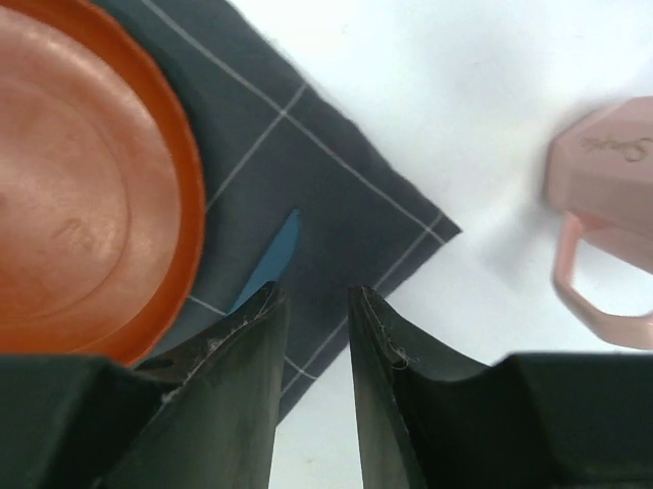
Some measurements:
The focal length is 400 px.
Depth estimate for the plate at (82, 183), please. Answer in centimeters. 16.7 centimeters
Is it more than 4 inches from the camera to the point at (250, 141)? Yes
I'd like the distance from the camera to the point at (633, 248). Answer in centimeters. 16.1 centimeters
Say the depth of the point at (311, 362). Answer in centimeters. 22.1 centimeters
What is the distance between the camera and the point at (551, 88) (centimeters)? 20.1 centimeters
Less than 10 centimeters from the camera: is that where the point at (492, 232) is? No
